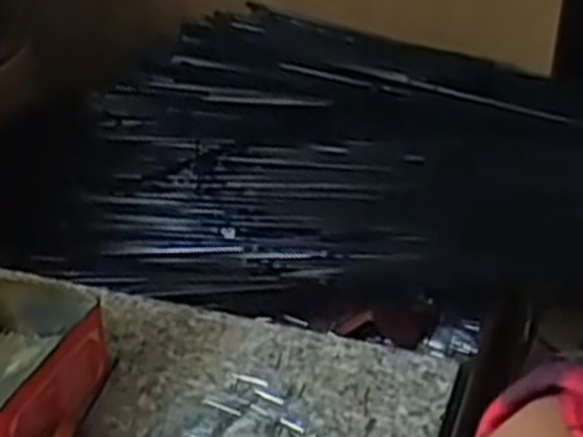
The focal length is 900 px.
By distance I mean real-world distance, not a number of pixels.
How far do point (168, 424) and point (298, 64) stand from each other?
36.8cm

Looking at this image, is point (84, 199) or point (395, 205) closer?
point (395, 205)

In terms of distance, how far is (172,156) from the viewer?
2.361 feet

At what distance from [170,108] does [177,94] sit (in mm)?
15

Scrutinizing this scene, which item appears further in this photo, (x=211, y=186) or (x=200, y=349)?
(x=211, y=186)

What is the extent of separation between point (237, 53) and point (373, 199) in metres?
0.211

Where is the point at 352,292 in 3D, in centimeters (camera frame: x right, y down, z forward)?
(4.0, 4.9, 60.4)

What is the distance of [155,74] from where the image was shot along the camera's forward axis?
30.44 inches

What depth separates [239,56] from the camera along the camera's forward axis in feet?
2.533

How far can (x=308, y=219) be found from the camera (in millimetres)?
641

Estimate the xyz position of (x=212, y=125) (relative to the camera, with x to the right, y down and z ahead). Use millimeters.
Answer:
(-64, -75, 731)

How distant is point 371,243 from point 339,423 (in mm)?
162

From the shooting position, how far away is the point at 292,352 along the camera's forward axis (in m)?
0.552

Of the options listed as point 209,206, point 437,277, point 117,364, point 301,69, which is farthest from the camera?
point 301,69

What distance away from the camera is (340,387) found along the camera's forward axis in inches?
20.63

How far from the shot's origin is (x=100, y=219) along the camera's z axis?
707 mm

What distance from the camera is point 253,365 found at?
0.538 metres

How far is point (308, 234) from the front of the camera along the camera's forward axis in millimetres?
634

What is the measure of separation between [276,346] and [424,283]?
0.111 metres

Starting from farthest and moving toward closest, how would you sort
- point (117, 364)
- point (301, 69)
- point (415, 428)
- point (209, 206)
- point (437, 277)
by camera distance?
1. point (301, 69)
2. point (209, 206)
3. point (437, 277)
4. point (117, 364)
5. point (415, 428)

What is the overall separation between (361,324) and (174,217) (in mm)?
171

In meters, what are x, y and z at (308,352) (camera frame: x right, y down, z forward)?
(0.010, 0.082, 0.551)
